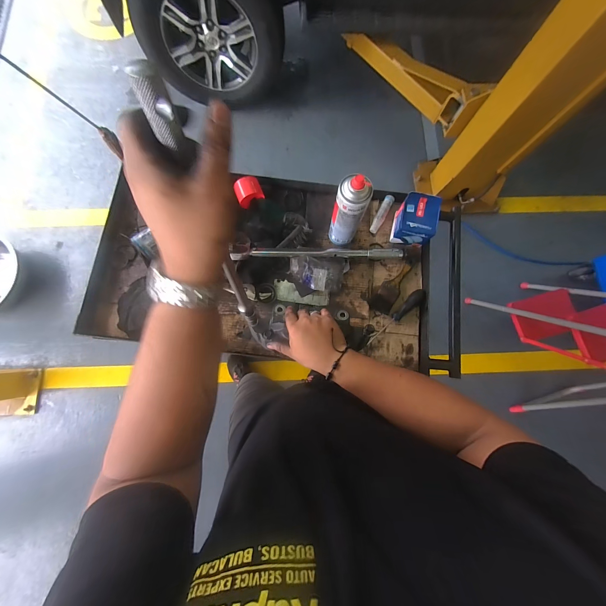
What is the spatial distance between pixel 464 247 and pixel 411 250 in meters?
1.11

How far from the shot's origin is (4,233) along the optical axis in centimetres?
140.4

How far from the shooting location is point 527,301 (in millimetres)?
1230

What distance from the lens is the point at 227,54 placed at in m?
1.43

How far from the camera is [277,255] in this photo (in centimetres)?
61.4

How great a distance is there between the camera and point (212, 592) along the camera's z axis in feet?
0.57

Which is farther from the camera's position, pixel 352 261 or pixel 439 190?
pixel 439 190

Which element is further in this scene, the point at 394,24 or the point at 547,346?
the point at 394,24

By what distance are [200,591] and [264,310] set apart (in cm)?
49.4

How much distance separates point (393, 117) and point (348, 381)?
185.6 cm

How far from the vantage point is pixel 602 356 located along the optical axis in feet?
3.04

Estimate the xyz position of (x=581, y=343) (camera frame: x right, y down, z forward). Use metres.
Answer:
(1.049, 0.151, 0.979)

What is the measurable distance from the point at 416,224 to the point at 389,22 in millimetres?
1573

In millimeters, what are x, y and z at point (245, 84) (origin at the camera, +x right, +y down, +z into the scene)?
(-349, -1336, 1591)

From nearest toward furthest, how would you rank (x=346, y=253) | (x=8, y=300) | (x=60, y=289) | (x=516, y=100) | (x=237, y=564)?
(x=237, y=564), (x=346, y=253), (x=516, y=100), (x=8, y=300), (x=60, y=289)

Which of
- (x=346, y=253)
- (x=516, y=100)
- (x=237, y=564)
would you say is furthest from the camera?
(x=516, y=100)

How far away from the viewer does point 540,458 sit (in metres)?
0.28

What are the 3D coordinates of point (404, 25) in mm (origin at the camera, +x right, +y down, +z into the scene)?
(547, -1499, 1403)

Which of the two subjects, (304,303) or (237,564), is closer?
(237,564)

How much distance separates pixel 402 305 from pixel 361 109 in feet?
5.35

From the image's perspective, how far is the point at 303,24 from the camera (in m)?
1.30

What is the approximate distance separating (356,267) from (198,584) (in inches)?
23.44

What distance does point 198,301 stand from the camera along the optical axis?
21.4 cm
